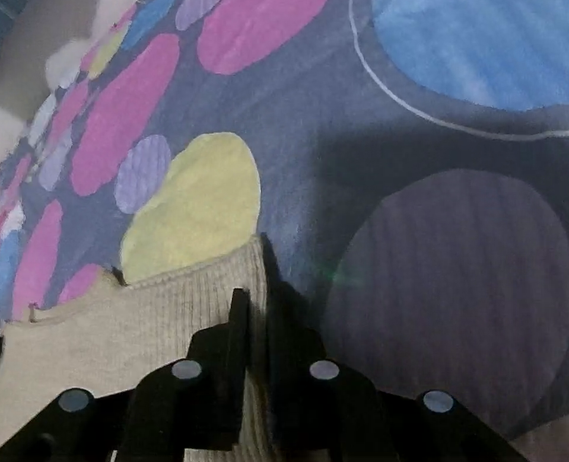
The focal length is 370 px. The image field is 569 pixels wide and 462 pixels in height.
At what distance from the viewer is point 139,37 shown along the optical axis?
0.330 meters

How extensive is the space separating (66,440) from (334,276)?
3.31 inches

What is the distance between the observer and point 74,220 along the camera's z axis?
9.85 inches

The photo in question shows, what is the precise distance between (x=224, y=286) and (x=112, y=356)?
80 mm

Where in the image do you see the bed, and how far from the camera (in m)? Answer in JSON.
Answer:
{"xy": [499, 3], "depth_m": 0.097}

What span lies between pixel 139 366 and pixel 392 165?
0.130 metres

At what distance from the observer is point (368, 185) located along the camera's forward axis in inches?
4.39

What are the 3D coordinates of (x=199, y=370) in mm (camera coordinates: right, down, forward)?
(-19, 32, 78)

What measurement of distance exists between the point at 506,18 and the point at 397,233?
88 millimetres

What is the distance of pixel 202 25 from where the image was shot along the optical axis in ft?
0.767

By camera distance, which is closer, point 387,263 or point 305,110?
point 387,263

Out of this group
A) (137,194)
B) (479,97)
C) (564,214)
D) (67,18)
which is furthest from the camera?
(67,18)

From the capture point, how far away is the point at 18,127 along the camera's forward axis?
2.098ft

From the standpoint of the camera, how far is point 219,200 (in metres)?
0.153

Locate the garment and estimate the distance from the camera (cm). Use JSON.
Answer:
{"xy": [165, 330], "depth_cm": 14.2}

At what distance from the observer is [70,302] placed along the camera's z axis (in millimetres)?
208

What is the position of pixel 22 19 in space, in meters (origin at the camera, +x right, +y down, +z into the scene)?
(-0.443, -0.356, 0.422)

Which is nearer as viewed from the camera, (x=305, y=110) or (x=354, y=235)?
(x=354, y=235)

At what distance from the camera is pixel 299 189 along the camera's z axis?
12.8 cm
